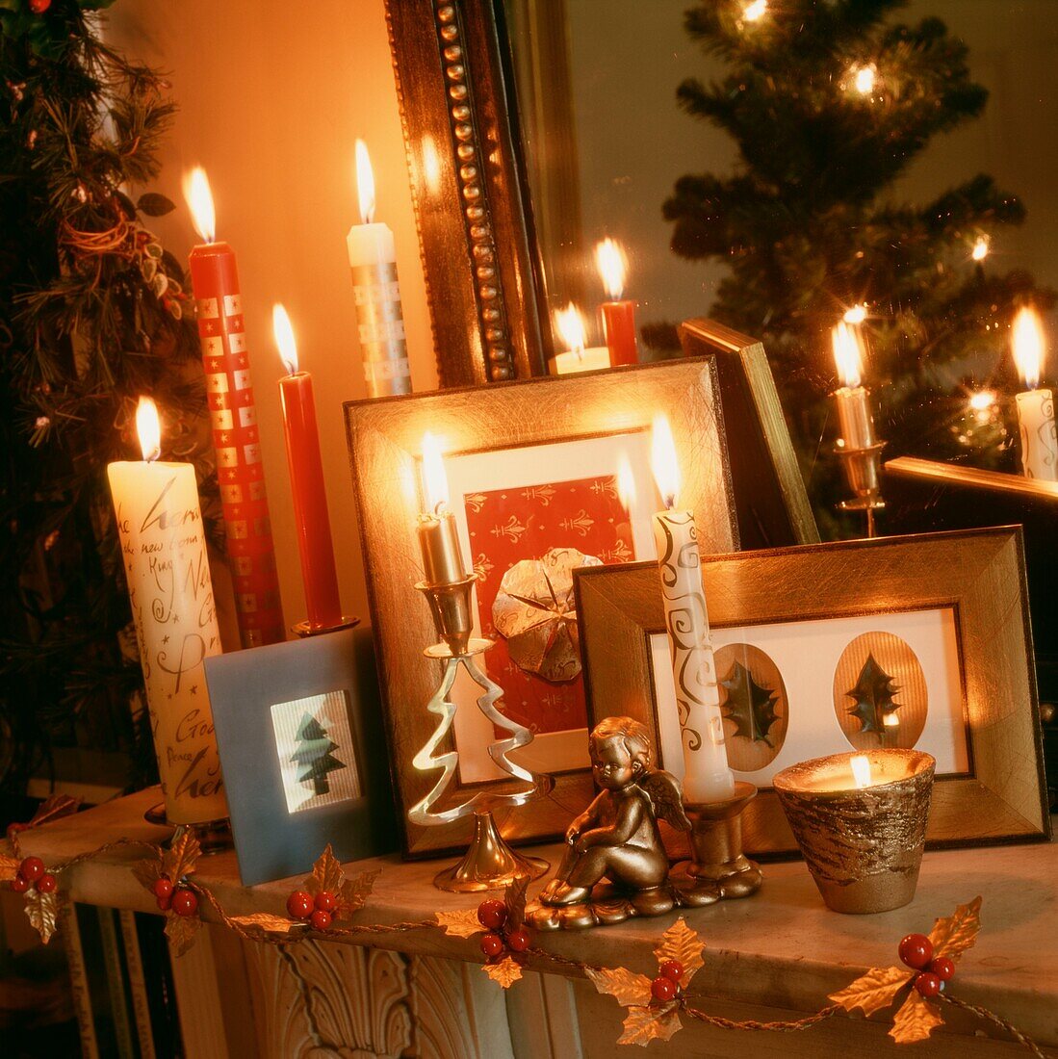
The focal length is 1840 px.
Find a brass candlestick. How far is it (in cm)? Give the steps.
Pixel: (487, 838)
Edges: (449, 583), (490, 889)
Apparent size = sqrt((490 - 449)**2 + (889 - 583)**2) = 309 px
Real size ~ 15.4 cm
Depth = focal length * real size / apparent size = 1840 * 15.4 / 309 = 91.7 cm
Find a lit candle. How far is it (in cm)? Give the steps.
Pixel: (235, 427)
Edges: (197, 169), (261, 644)
Apparent size = sqrt((261 - 197)**2 + (644 - 169)**2) = 479 px
Real size ~ 27.1 cm
Depth = focal length * real size / apparent size = 1840 * 27.1 / 479 = 104.1 cm
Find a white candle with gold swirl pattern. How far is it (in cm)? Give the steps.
Pixel: (687, 636)
Edges: (658, 417), (709, 798)
Apparent size = sqrt((709 - 658)**2 + (798 - 417)**2) = 384 px
Real size ~ 18.2 cm
Depth = focal length * real size / apparent size = 1840 * 18.2 / 384 = 87.2 cm
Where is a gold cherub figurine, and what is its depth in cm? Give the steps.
Pixel: (619, 829)
Edges: (598, 920), (640, 723)
Apparent size = sqrt((640 - 598)**2 + (920 - 723)**2) = 201 px
Real size ~ 9.4 cm
Depth = focal length * real size / apparent size = 1840 * 9.4 / 201 = 86.0 cm
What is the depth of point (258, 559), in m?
1.053
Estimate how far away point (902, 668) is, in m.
0.885
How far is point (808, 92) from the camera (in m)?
0.974
